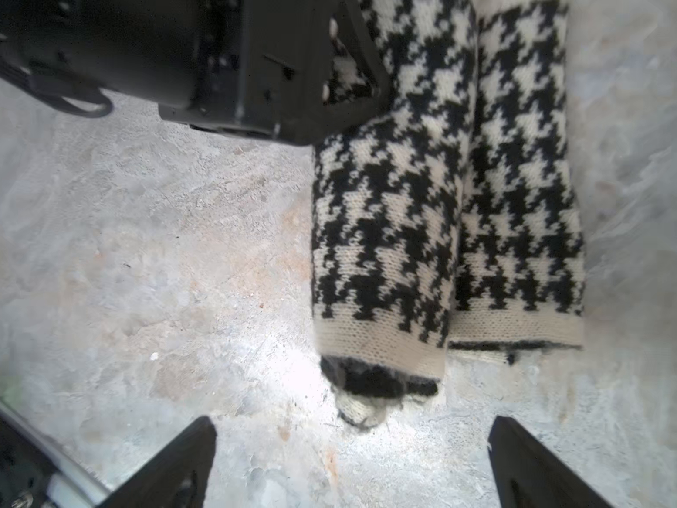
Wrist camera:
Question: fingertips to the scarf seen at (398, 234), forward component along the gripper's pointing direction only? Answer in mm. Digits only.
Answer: 66

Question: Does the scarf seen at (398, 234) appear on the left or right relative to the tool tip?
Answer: right

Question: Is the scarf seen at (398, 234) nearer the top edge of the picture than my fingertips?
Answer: yes

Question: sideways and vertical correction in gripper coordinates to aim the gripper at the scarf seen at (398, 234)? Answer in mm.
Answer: right 20 and up 36

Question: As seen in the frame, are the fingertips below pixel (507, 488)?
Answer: no

